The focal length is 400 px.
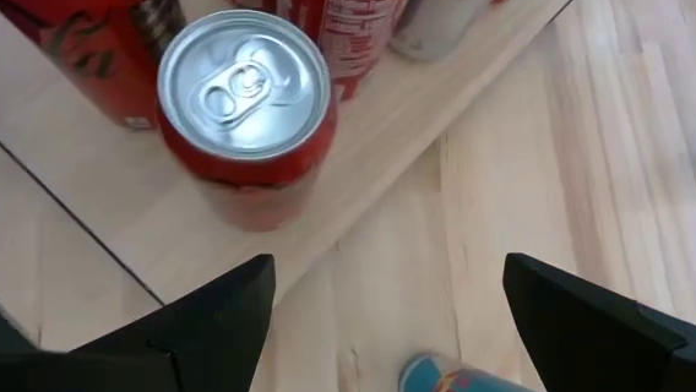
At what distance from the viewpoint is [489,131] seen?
33.4 centimetres

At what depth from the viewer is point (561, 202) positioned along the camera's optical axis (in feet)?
1.087

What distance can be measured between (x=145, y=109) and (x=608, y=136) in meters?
0.374

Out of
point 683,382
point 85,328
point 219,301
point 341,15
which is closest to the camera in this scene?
point 683,382

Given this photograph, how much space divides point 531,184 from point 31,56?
15.37 inches

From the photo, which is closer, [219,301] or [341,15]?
[219,301]

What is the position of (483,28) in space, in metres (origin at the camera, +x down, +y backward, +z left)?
(-0.129, -0.303, -0.104)

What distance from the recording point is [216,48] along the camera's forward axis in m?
0.130

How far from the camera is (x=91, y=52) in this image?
15.9 cm

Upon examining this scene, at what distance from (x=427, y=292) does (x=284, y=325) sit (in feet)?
0.347

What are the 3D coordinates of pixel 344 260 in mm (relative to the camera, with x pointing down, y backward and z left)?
(47, -289, 2)

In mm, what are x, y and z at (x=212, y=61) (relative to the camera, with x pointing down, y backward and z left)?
(-43, -128, 43)

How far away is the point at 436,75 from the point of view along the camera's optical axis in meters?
0.288

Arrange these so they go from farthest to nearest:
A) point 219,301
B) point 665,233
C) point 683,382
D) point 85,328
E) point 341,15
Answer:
1. point 665,233
2. point 85,328
3. point 341,15
4. point 219,301
5. point 683,382

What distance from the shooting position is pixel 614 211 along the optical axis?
33.9 centimetres

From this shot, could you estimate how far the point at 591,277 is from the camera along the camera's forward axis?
321mm

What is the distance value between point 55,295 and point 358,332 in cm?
19.6

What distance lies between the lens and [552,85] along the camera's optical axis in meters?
0.357

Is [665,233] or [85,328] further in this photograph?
[665,233]

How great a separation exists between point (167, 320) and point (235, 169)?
0.067 meters

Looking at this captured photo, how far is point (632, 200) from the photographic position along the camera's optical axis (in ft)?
1.131

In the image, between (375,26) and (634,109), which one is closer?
(375,26)

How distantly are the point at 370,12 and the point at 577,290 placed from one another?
0.483 feet
